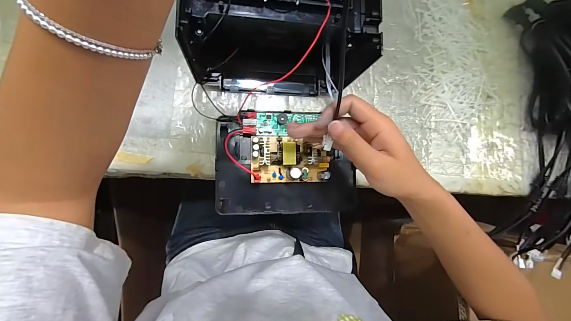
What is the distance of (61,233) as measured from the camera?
0.610ft

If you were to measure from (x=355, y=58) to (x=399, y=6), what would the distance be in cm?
16.7

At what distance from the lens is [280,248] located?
1.432 feet

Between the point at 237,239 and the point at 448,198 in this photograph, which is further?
the point at 237,239

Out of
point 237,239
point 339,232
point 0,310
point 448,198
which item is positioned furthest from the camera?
point 339,232

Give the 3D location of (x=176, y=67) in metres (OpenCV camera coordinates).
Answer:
(-0.145, -0.123, 0.353)

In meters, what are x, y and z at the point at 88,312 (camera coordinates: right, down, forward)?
(-0.143, 0.110, 0.192)

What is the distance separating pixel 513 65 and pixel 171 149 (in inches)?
21.93

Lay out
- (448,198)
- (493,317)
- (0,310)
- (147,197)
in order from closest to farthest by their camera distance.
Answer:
(0,310), (448,198), (493,317), (147,197)

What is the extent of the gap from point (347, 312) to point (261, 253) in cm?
17.7

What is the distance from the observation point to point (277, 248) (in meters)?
0.435

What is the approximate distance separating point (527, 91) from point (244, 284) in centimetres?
53.4

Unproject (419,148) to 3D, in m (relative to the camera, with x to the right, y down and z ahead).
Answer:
(0.202, -0.018, 0.401)

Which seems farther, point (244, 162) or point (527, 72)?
point (527, 72)

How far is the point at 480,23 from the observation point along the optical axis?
0.437 metres

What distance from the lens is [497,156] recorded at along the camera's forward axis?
0.421 meters

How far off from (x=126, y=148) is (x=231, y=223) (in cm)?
23.6

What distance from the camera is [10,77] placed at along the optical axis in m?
0.142

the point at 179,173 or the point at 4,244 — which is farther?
the point at 179,173

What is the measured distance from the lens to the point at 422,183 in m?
0.260

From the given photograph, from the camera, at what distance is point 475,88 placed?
16.42 inches

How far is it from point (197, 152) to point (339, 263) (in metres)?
0.324

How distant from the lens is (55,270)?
0.176 m
